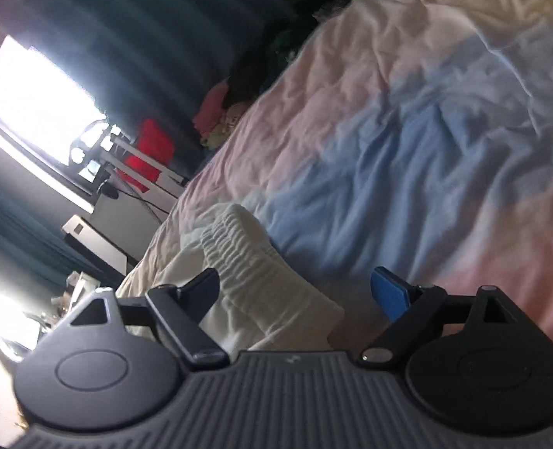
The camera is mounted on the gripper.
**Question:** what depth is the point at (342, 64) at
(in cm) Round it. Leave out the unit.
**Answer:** 40

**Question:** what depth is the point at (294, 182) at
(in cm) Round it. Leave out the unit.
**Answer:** 35

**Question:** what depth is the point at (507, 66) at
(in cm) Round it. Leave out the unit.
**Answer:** 17

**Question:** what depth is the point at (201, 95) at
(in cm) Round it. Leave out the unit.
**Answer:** 139

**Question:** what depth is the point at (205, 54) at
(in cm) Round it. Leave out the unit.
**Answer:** 128

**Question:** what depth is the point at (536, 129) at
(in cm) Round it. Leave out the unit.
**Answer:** 13

